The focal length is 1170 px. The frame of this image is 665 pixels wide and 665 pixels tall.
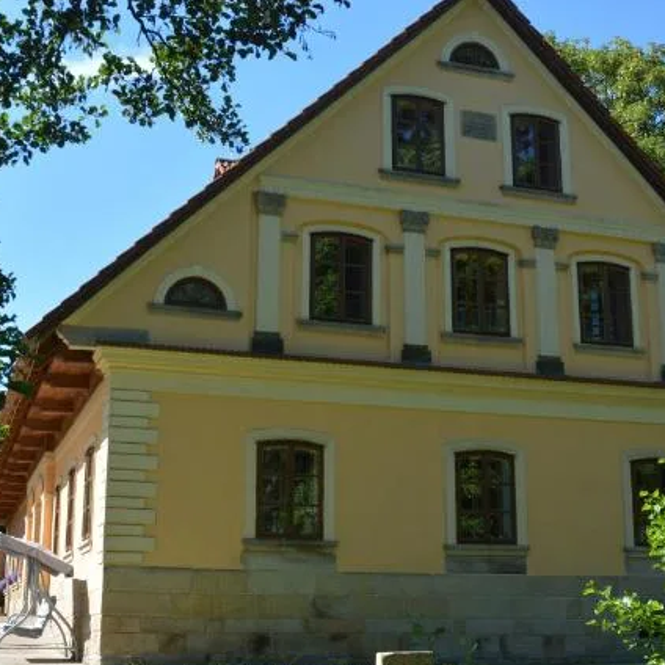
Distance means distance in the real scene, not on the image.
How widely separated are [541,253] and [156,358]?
22.7 ft

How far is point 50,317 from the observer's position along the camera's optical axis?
53.5 ft

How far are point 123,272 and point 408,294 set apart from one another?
4578mm

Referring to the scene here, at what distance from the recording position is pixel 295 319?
58.4 ft

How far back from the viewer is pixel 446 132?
1960cm

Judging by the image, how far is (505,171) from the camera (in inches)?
778

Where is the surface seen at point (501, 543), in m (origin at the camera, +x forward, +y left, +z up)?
(18.29, -2.64, -3.31)

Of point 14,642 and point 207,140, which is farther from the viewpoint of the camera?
point 14,642

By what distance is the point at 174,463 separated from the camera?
1668 centimetres

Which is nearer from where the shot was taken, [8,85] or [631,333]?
[8,85]

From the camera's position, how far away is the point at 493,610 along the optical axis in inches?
701

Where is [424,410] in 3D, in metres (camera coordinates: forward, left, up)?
(18.20, -1.43, -1.21)

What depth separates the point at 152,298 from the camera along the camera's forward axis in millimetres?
17028

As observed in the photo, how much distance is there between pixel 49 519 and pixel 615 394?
12.4 meters

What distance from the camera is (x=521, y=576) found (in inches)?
714

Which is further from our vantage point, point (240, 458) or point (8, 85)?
point (240, 458)

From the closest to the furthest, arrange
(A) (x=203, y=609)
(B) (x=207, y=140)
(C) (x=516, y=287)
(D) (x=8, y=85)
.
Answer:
(D) (x=8, y=85) < (B) (x=207, y=140) < (A) (x=203, y=609) < (C) (x=516, y=287)

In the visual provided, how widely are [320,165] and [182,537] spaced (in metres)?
6.20

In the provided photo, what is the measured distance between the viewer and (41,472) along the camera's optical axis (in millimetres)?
26905

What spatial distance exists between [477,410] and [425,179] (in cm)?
385

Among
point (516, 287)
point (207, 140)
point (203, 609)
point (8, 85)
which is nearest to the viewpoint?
point (8, 85)

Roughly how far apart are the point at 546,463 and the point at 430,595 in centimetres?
295

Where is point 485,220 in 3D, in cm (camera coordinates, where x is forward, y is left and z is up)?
(1931, -254, 186)
